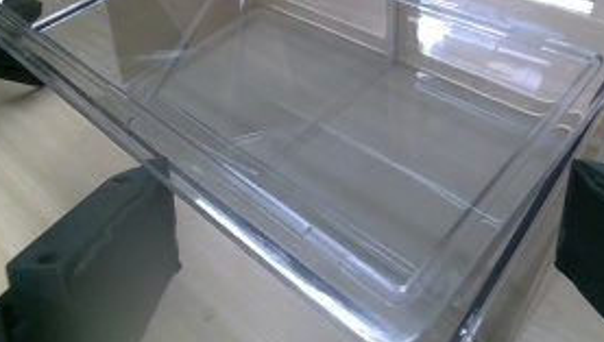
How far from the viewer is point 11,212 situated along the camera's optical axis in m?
0.26

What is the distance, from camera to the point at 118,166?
0.27 meters

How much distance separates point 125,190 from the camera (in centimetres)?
8.0

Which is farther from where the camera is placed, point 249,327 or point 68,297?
point 249,327

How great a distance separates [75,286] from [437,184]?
6.75 inches

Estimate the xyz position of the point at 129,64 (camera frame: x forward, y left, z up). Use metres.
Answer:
(0.279, 0.100, 0.063)

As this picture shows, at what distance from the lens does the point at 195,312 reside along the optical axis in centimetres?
20.5

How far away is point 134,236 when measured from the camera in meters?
0.08

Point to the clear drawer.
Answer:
(302, 155)

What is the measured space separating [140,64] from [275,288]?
161mm

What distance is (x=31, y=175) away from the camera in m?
0.28

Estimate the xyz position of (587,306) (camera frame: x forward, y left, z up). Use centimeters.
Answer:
(18.0, -11.1, -5.3)

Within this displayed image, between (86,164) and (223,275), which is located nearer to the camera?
(223,275)

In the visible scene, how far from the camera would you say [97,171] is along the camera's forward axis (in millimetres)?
271

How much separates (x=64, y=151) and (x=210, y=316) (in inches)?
5.95

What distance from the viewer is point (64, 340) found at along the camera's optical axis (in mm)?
67

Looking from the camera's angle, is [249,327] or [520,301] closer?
[520,301]
